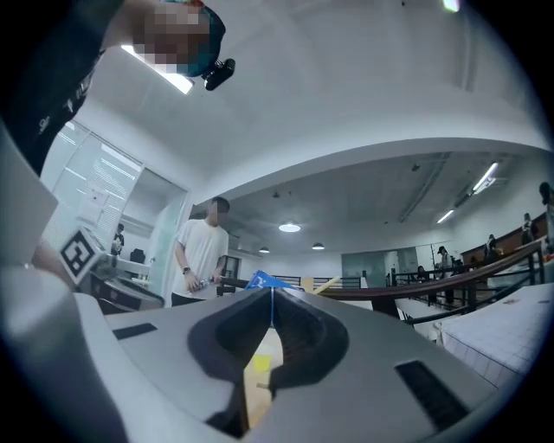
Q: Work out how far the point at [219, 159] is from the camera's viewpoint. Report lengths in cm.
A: 254.2 cm.
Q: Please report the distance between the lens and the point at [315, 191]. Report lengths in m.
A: It's roughly 3.384 m from the lens.
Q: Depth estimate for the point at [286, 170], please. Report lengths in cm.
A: Roughly 136.8 cm.
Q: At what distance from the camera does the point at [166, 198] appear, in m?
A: That's 2.005 m.
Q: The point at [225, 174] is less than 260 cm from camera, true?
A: yep
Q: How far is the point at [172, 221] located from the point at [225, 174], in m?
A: 1.273 m
